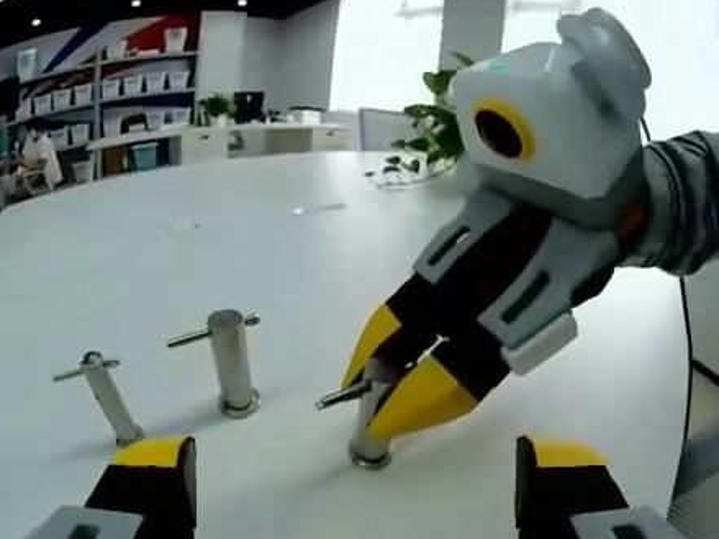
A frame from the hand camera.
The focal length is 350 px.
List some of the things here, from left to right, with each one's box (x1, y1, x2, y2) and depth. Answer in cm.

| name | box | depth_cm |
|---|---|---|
| white storage bin | [102, 77, 121, 100] | 315.2 |
| white storage bin | [144, 72, 167, 93] | 347.2 |
| white storage bin | [146, 108, 169, 131] | 373.4 |
| white storage bin | [164, 28, 187, 52] | 338.9 |
| white storage bin | [167, 70, 190, 90] | 365.4 |
| green potted plant | [200, 93, 236, 126] | 269.2 |
| computer monitor | [234, 92, 265, 123] | 312.1 |
| green potted plant | [380, 52, 475, 182] | 74.5 |

